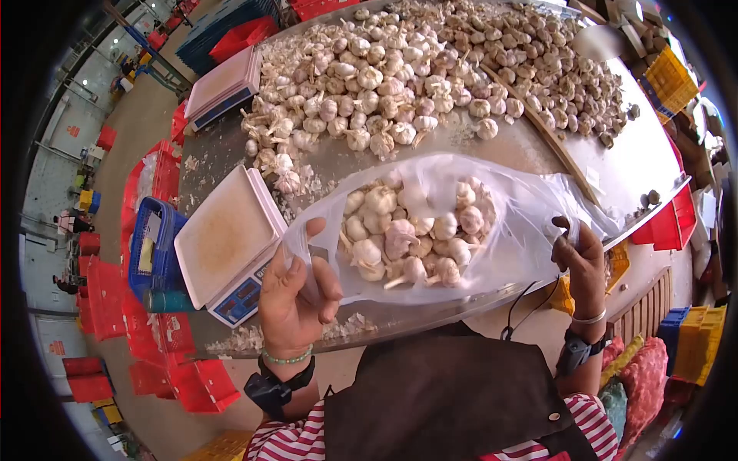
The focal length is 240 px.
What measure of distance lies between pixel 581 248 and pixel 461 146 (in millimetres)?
414

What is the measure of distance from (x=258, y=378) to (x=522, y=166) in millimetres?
685

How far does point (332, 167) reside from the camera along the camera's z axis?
593 millimetres

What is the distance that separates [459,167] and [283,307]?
11.27 inches

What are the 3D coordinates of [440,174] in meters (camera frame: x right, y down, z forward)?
(0.087, -0.080, 0.315)

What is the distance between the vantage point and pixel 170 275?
50.2 centimetres

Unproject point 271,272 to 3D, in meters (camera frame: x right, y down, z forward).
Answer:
(-0.101, 0.038, 0.207)

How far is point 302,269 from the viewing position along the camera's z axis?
0.192 meters

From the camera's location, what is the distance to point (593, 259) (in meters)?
0.206

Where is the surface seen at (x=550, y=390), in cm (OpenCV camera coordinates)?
(19.4, 17.7, 16.3)

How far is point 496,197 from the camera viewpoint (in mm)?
413

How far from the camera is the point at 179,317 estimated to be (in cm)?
82.5

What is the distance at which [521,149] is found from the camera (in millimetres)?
521

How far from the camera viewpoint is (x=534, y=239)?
1.095 feet

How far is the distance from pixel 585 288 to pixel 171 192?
1.730 meters

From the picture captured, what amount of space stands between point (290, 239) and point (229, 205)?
0.379 metres

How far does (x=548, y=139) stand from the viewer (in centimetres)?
51.3
